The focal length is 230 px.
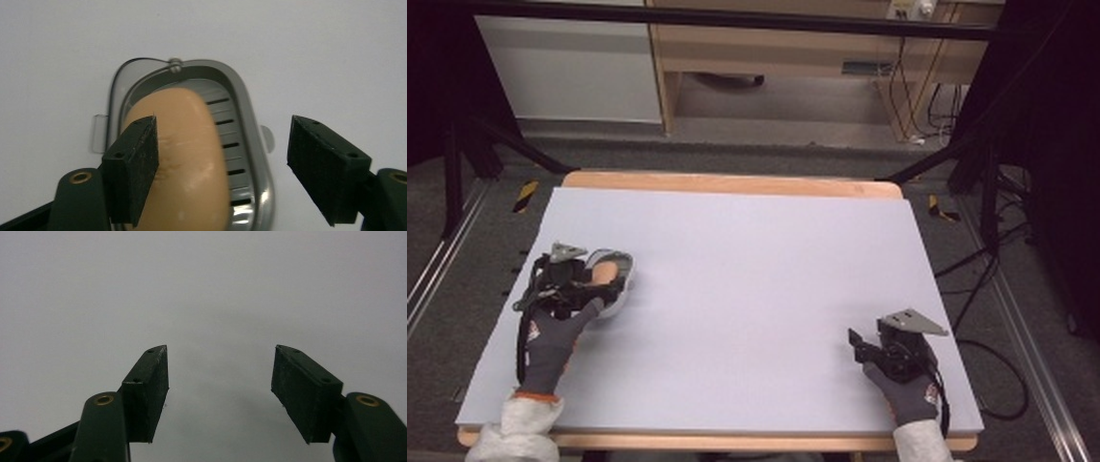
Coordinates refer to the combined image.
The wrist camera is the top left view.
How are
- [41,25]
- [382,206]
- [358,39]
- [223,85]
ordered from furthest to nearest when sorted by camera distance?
[358,39]
[41,25]
[223,85]
[382,206]

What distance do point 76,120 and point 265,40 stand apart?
0.660 feet

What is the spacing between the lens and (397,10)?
30.9 centimetres

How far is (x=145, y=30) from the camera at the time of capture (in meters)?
0.237

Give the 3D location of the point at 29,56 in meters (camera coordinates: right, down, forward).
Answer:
(-0.158, -0.053, 0.203)

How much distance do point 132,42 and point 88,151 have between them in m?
0.118

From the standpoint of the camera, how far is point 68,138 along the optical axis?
6.62 inches

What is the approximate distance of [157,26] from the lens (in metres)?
0.243

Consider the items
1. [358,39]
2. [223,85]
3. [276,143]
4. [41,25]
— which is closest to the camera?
[223,85]

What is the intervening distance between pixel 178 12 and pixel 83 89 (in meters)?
0.137

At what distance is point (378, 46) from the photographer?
0.875 feet

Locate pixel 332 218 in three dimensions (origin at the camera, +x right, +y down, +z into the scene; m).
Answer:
(0.041, 0.032, 0.072)

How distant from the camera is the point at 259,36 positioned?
0.252 meters

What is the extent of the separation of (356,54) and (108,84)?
263 millimetres

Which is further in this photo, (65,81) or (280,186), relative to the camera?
(65,81)

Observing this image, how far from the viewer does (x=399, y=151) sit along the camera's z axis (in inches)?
7.70

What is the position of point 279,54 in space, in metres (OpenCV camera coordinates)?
(0.080, -0.065, 0.242)

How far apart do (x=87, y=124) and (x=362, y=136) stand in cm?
23.1

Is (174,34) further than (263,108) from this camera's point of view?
Yes

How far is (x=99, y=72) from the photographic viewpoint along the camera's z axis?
0.204m

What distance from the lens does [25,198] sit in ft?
0.474

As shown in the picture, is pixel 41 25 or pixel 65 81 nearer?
pixel 65 81

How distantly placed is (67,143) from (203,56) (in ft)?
0.470
